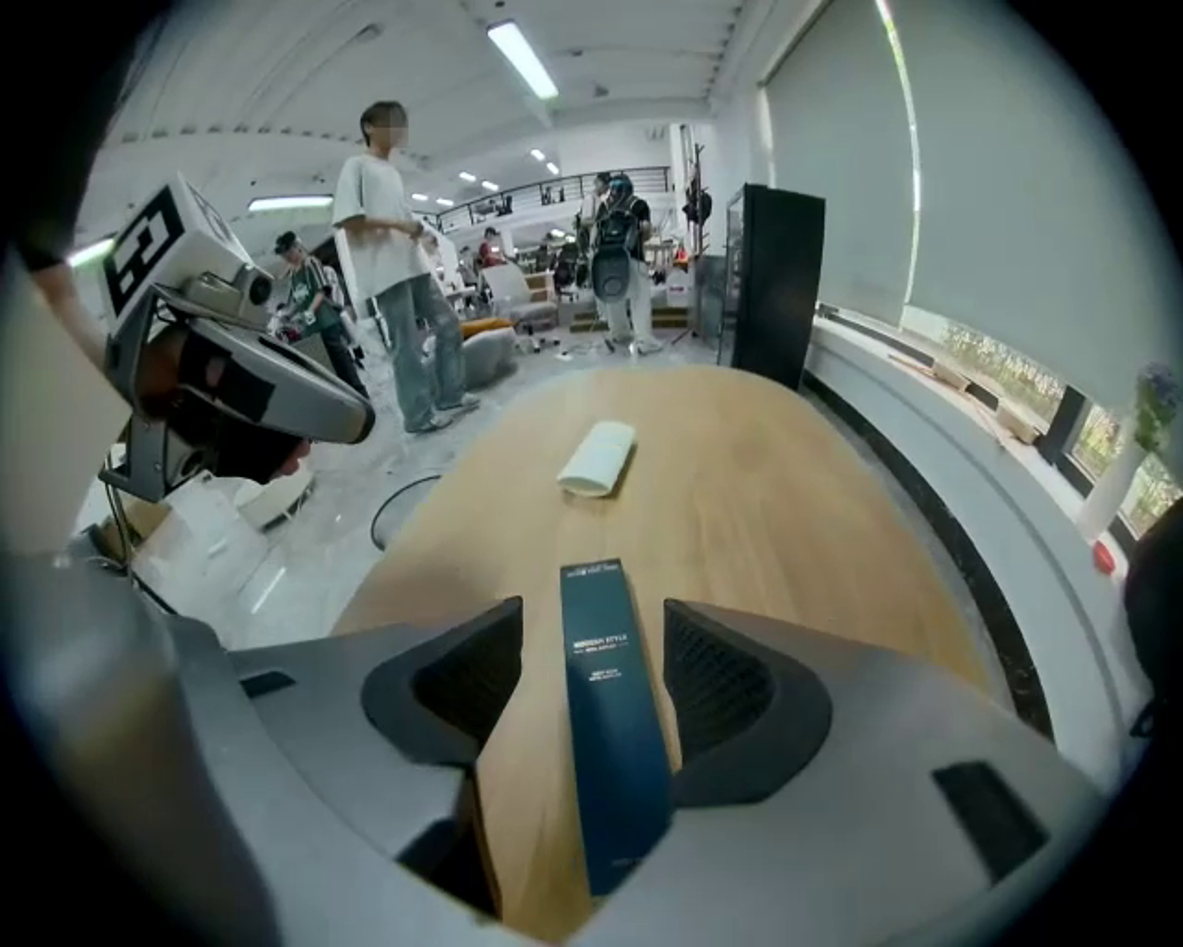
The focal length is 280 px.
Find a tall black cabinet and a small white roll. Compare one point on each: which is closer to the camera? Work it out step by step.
Tall black cabinet: at (773, 280), depth ≈ 100.3 cm
Small white roll: at (597, 457), depth ≈ 27.2 cm
Comparison: 27.2 < 100.3
Closer to the camera: small white roll
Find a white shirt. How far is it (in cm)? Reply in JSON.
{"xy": [398, 261], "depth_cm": 93.7}
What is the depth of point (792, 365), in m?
1.22
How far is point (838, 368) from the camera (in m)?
1.10
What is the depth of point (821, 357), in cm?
123.5
